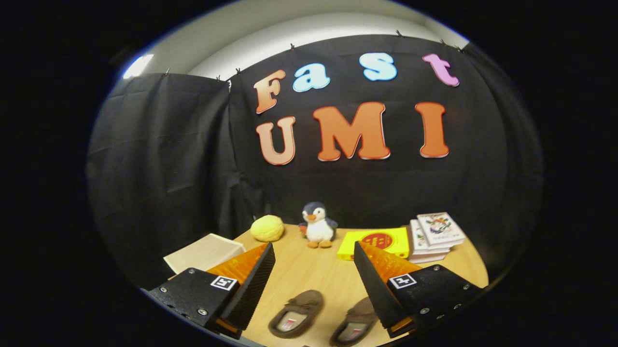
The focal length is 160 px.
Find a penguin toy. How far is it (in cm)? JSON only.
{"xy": [317, 225], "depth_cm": 65.2}
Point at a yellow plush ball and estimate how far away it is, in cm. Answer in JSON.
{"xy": [267, 228], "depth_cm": 74.4}
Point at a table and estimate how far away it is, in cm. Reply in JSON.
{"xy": [314, 270], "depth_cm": 49.4}
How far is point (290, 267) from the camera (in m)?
0.524
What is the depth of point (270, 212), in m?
1.259
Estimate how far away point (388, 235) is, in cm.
53.0
